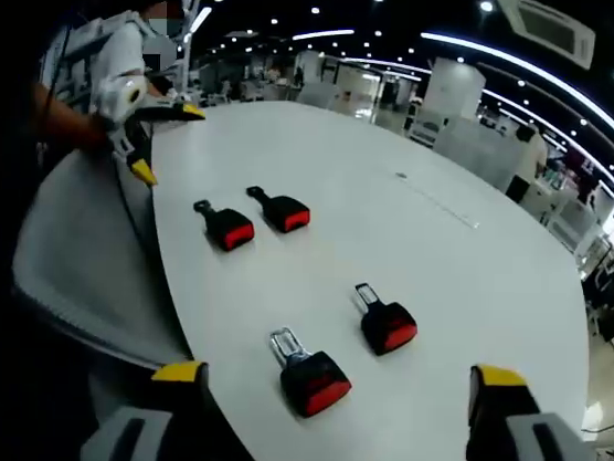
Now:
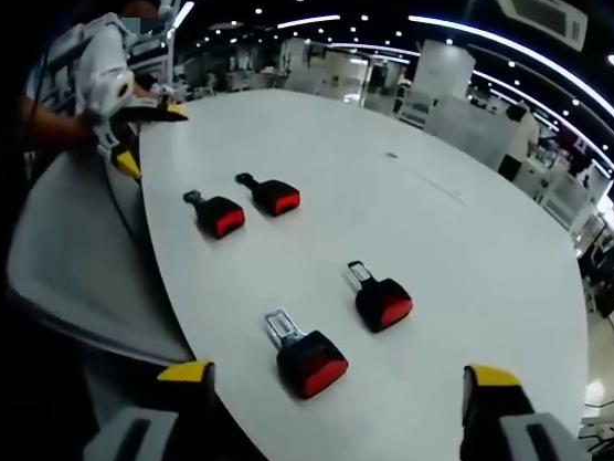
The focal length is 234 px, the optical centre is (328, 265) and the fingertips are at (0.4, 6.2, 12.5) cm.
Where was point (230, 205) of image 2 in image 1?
[240, 218]
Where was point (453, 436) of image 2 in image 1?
[455, 445]
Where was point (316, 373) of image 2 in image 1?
[319, 393]
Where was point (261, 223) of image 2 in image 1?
[270, 239]
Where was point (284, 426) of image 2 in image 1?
[284, 440]
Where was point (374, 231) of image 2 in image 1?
[382, 253]
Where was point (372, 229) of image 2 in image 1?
[380, 250]
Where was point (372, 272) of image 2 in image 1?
[379, 295]
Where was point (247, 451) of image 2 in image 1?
[243, 460]
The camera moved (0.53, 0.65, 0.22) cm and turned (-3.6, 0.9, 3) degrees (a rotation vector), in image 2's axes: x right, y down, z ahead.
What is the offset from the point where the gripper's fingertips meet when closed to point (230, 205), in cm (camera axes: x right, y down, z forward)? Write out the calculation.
Same point in image 1: (240, 218)
Lens distortion: small
Corrected for the turn = (240, 218) rotated by (3.6, -0.9, -3) degrees = (232, 207)
Disparity in x = 232 - 230 = 2 px, too small to triangulate
Depth ≈ 29.6 cm
Right of the camera ≈ -13.6 cm
Down from the camera ≈ -8.4 cm
Offset = (right, down, depth) - fingertips = (-13.6, -8.4, 29.6) - (0.4, 6.2, 12.5) = (-14.0, -14.6, 17.1) cm
Would closing now pinch that exact spot? no
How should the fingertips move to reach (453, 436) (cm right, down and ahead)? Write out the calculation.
Same point in image 1: (455, 445)
Lens distortion: too large to triangulate
Depth ≈ 16.2 cm
Right of the camera ≈ 12.5 cm
Down from the camera ≈ 17.0 cm
Offset = (right, down, depth) - fingertips = (12.5, 17.0, 16.2) - (0.4, 6.2, 12.5) = (12.1, 10.8, 3.7) cm
Would closing now pinch that exact spot? no
